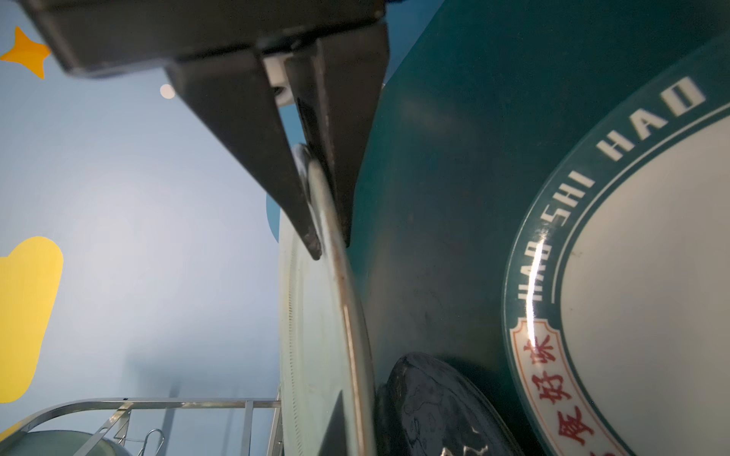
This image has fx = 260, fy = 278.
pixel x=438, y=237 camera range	27.2 centimetres
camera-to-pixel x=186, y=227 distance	50.7 centimetres
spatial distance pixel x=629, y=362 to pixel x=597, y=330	1.6 centimetres
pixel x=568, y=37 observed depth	18.0 centimetres
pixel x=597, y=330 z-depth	12.6 centimetres
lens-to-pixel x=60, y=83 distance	44.6 centimetres
